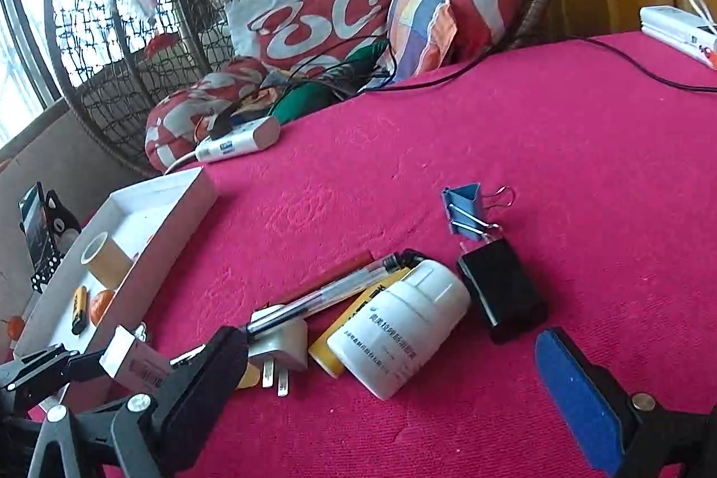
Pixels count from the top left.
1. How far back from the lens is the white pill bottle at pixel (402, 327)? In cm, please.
13.3 centimetres
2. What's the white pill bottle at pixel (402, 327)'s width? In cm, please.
3.4 centimetres
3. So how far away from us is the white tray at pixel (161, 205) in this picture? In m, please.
0.396 metres
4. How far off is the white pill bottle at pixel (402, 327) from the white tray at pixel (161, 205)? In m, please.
0.416 metres
